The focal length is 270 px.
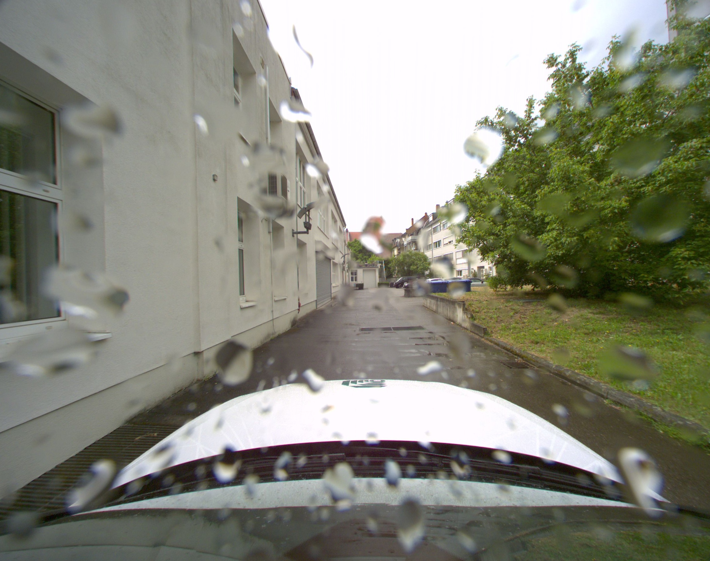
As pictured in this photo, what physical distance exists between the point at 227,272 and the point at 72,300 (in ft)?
7.14

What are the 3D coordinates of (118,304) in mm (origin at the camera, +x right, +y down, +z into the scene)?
(-2564, 269, 2822)

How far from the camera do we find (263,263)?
6856 mm

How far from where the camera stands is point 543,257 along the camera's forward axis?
7.77 meters

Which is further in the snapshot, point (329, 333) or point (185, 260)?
point (329, 333)

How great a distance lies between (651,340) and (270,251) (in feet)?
27.6

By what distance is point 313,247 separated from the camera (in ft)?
46.9

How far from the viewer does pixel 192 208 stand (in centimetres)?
406

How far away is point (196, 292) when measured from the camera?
13.4 ft

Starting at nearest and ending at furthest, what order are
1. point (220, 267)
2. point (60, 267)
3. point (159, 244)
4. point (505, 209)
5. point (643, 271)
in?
point (60, 267) < point (159, 244) < point (220, 267) < point (643, 271) < point (505, 209)

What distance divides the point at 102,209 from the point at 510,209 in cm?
969

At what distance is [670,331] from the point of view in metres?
5.13

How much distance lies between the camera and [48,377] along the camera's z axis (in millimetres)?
2175

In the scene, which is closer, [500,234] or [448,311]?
[500,234]

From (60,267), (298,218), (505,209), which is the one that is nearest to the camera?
(60,267)

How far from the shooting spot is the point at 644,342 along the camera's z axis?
4835 millimetres

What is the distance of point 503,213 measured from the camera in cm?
1011

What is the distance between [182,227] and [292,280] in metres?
5.70

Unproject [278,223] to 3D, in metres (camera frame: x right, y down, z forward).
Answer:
(-2.51, -1.67, 8.19)

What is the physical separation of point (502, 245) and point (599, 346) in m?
4.89

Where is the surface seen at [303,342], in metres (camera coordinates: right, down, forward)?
(-1.56, 1.71, 7.27)

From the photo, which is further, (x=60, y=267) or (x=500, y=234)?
(x=500, y=234)

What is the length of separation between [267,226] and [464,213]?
24.1 ft
